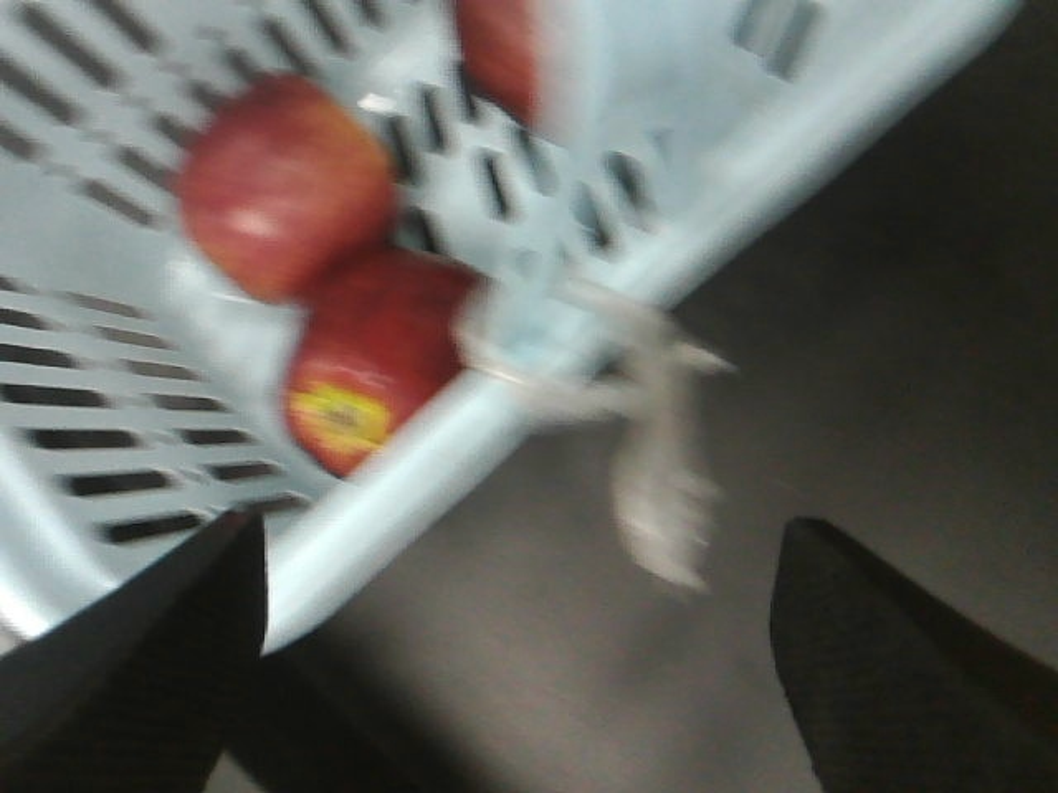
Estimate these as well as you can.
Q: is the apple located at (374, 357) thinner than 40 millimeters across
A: no
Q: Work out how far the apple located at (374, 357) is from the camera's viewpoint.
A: Somewhere near 25.8 centimeters.
